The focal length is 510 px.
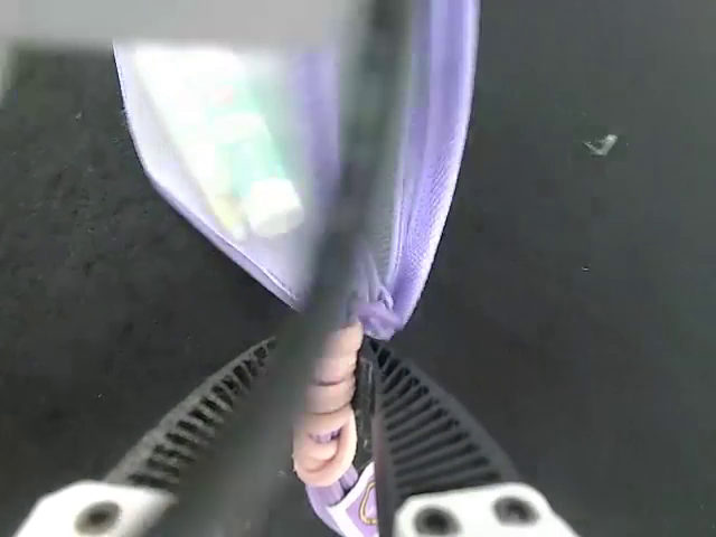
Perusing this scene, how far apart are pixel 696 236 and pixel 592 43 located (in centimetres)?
14.2

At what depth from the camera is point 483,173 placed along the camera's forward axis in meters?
0.31

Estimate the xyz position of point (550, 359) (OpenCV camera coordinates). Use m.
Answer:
(0.114, 0.056, 0.291)

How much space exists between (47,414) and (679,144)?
401 millimetres

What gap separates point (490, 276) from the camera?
0.29 m

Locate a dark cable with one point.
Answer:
[337, 224]

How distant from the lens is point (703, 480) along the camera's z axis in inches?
11.53

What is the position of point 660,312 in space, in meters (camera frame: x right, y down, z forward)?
(0.187, 0.030, 0.308)

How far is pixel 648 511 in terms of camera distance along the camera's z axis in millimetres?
284

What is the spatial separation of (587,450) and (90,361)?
269 mm

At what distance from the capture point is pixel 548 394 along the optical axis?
0.941 feet

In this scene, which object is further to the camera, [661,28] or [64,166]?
[661,28]

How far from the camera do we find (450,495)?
0.08m

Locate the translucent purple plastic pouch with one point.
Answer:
(225,134)

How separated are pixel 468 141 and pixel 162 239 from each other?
0.612 ft

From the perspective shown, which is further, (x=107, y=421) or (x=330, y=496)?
(x=107, y=421)

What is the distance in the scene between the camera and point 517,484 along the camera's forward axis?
8.0 centimetres

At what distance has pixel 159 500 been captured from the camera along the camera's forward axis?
7.6 centimetres
